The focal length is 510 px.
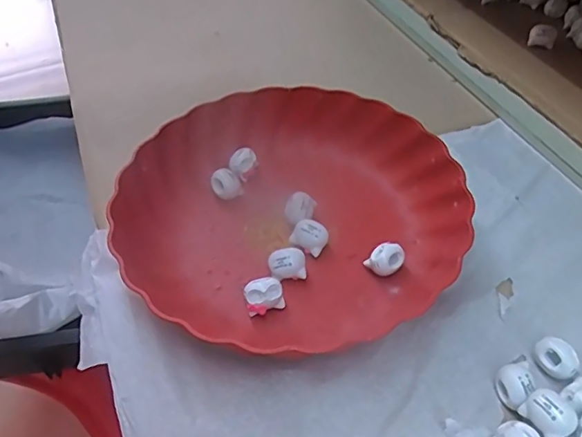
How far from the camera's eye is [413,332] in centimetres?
32.9

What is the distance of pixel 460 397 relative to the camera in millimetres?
305

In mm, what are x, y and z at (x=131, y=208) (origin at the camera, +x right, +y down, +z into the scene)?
(-114, -7, 368)

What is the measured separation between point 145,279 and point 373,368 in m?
0.158

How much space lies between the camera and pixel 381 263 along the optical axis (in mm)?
359

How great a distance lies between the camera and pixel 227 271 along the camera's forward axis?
373mm

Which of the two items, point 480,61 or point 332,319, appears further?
point 480,61

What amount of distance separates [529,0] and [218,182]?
445mm

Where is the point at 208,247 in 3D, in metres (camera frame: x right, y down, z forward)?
(-0.062, 0.022, 0.386)

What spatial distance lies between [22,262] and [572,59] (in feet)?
2.418

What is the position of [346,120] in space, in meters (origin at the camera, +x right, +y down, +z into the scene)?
(0.048, -0.084, 0.444)

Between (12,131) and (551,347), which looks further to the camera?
(12,131)

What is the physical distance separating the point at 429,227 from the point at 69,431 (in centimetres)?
117.7

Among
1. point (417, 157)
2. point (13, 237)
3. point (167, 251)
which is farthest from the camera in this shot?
point (13, 237)

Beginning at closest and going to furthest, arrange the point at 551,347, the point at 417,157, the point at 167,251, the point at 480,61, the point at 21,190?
the point at 551,347 → the point at 167,251 → the point at 417,157 → the point at 480,61 → the point at 21,190

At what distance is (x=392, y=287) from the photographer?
0.360m

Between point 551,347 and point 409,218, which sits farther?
point 409,218

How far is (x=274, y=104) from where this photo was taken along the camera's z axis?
1.481 feet

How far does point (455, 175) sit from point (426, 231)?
46mm

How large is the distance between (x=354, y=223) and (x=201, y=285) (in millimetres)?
127

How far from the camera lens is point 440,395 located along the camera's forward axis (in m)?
0.304

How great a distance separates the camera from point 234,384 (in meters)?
0.305

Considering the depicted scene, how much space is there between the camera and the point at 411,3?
0.618 meters
